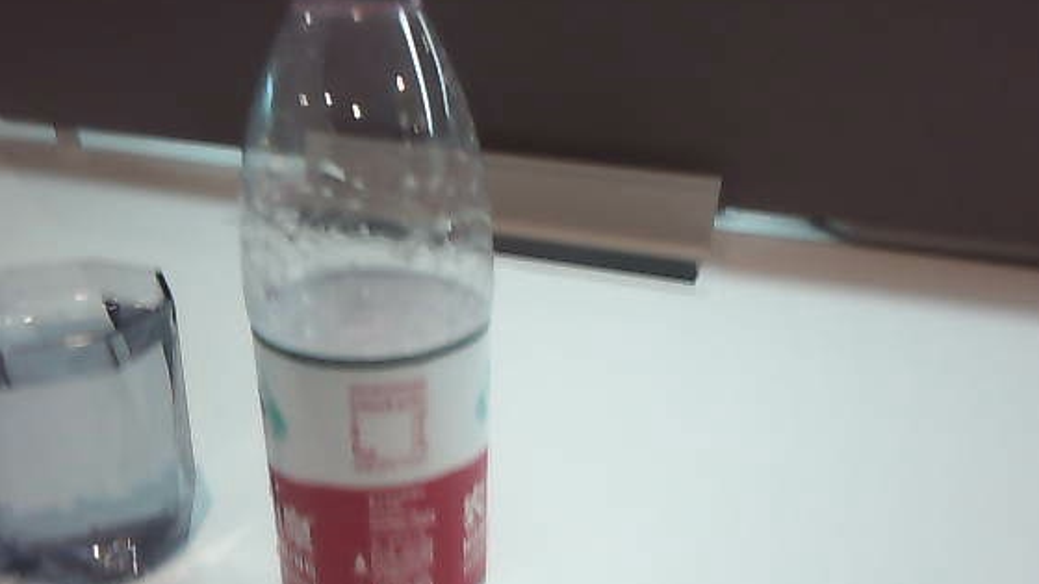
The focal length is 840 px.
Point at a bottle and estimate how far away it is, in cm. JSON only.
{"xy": [364, 195], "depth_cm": 18.6}
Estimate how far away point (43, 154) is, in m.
0.87
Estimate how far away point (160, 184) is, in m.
0.79
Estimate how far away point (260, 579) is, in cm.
31.9
